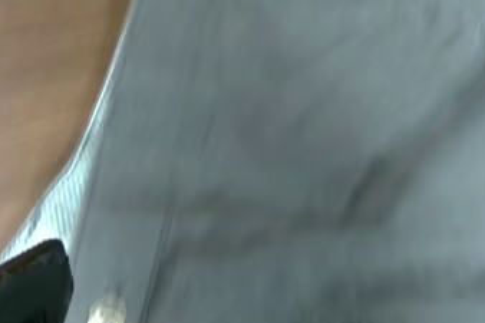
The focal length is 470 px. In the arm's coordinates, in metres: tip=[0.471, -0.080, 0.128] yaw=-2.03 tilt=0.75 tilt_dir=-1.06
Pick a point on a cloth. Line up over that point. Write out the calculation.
Cloth: at (365, 125)
Going straight down, the gripper lands at: (143, 206)
Error right in the picture ≈ 0.132 m
Error up in the picture ≈ 0.045 m
Picture right, in the arm's axes = (cos(yaw), sin(yaw)) = (cos(-2.03), sin(-2.03)) = (-0.443, -0.896)
Picture up, in the arm's axes = (-sin(yaw), cos(yaw)) = (0.896, -0.443)
Move = error right · picture right + error up · picture up = 0.132 · (-0.443, -0.896) + 0.045 · (0.896, -0.443) = (-0.018, -0.138) m
Target = tip + move = (0.471, -0.080) + (-0.018, -0.138) = (0.453, -0.218) m
Length of the move = √((-0.018)² + (-0.138)²) = 0.139 m
Lined up to begin with (within 0.02 m)? 0.139 ≥ 0.02, so no
